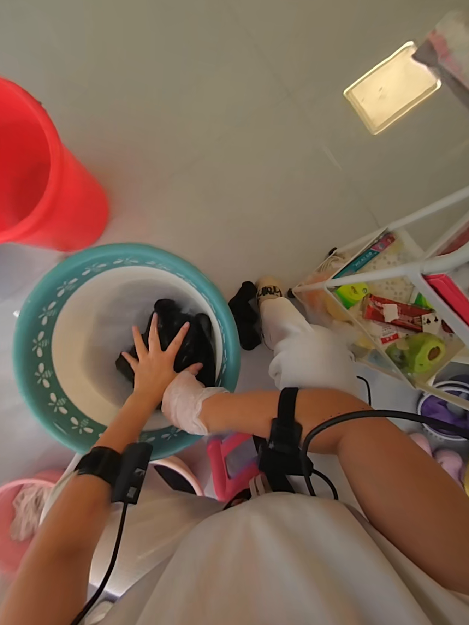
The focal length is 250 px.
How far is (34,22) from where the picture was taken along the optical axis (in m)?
1.172

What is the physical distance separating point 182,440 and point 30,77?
1879mm

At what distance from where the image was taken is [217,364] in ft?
1.637

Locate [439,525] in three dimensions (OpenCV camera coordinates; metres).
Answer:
(0.142, 0.148, 0.171)

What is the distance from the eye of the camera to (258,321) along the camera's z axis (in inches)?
30.97

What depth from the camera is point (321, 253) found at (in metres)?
0.825

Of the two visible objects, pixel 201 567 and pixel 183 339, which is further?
pixel 183 339

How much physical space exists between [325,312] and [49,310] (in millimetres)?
665

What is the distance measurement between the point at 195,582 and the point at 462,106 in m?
1.423

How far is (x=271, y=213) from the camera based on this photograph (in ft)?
3.010

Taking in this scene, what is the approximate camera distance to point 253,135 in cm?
88.5

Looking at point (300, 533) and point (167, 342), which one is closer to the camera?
point (300, 533)

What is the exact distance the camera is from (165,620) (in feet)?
0.592

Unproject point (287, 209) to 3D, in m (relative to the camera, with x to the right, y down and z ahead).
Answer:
(0.189, -0.365, 0.880)

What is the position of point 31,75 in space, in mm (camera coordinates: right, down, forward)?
(-1026, -1197, 1249)

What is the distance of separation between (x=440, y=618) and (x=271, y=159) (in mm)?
1027

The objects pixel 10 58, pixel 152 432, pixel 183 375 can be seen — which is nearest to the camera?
pixel 183 375

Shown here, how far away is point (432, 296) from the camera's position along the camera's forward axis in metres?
0.270

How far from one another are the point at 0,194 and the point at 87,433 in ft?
2.062

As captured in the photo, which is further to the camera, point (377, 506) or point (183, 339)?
point (183, 339)

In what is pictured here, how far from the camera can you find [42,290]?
16.27 inches

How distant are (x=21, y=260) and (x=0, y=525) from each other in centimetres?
81.3

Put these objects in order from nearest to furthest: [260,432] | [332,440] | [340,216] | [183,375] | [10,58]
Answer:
[332,440] → [260,432] → [183,375] → [340,216] → [10,58]
